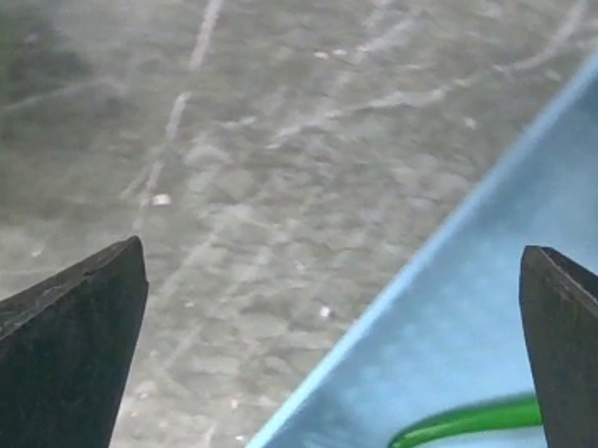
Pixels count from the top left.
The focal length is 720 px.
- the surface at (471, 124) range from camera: 39.1 cm
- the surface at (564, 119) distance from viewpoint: 37.9 cm
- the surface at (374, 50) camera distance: 40.2 cm
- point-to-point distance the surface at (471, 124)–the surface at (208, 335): 18.6 cm
